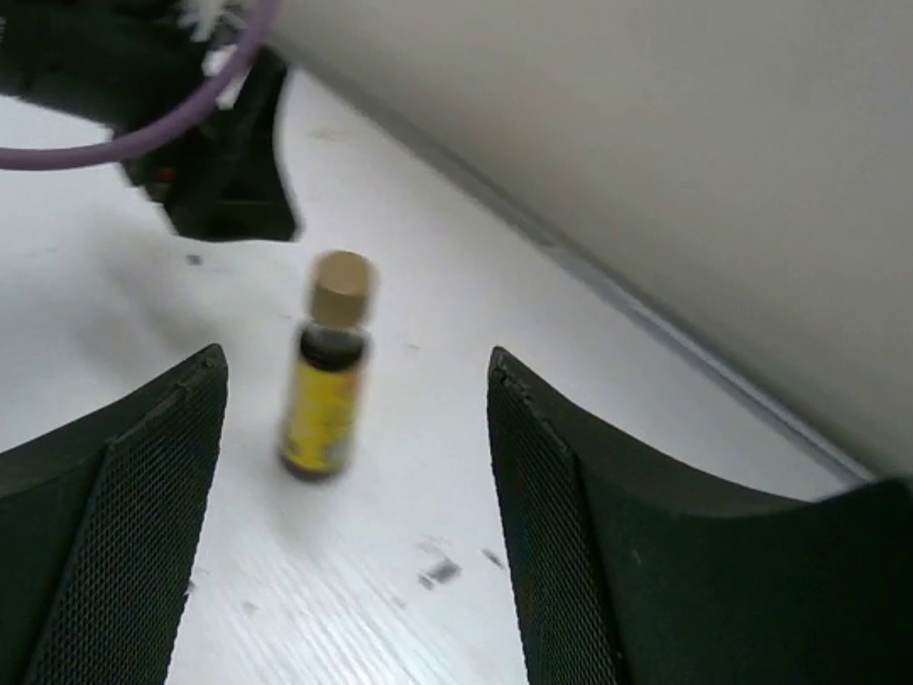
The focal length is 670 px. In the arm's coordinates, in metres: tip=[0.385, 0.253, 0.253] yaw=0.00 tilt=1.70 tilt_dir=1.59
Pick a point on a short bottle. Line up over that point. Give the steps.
Short bottle: at (332, 356)
Spot straight below the gripper: (285, 683)
Gap right in the image ≈ 0.002 m
Gap up in the image ≈ 0.107 m
Image right, in the arm's axes = (cos(yaw), sin(yaw)) = (cos(0.00), sin(0.00)) = (1.000, 0.000)
Image up, in the arm's axes = (-sin(yaw), cos(yaw)) = (0.000, 1.000)
Move = gap right * image right + gap up * image up = 0.002 * (1.000, 0.000) + 0.107 * (0.000, 1.000) = (0.002, 0.107) m
New position = tip + move = (0.385, 0.253) + (0.002, 0.107) = (0.387, 0.360) m
Length of the move = sqrt(0.002^2 + 0.107^2) = 0.107 m
Lined up before the move (within 0.02 m)? 0.107 >= 0.02, so no
